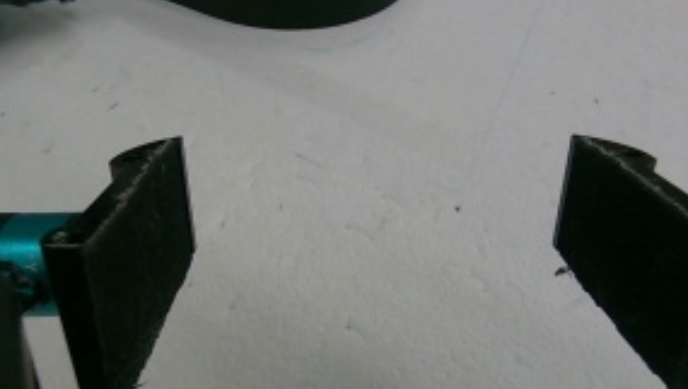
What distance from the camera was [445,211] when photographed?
0.646 ft

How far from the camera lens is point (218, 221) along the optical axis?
0.615 feet

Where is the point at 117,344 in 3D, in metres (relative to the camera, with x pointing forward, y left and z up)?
(0.076, 0.034, -0.022)

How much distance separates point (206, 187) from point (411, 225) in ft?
0.255

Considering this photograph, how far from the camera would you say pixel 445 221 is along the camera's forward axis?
194 mm

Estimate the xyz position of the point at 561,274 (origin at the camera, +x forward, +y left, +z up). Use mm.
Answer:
(183, -75, -28)

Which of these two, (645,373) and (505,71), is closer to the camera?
(645,373)

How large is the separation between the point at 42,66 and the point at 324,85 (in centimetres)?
12.9

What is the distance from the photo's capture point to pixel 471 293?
175 millimetres

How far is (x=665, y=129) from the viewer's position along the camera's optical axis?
234 millimetres

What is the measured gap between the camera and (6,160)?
0.199 metres

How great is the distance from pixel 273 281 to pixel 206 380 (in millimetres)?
38

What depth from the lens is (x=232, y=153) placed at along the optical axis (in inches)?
8.19

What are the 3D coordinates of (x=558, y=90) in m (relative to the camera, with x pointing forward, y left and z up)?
(0.247, -0.100, 0.049)

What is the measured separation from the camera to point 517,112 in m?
0.235

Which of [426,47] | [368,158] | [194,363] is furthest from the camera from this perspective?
[426,47]

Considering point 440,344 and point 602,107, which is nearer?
point 440,344

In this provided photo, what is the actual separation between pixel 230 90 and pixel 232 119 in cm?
1.9

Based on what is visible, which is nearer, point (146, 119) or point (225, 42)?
point (146, 119)

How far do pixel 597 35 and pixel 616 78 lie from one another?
0.117ft

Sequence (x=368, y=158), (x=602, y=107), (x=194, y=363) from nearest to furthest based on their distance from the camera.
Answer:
1. (x=194, y=363)
2. (x=368, y=158)
3. (x=602, y=107)

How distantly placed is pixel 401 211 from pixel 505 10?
0.156 meters

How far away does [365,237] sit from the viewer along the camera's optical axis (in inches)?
7.36
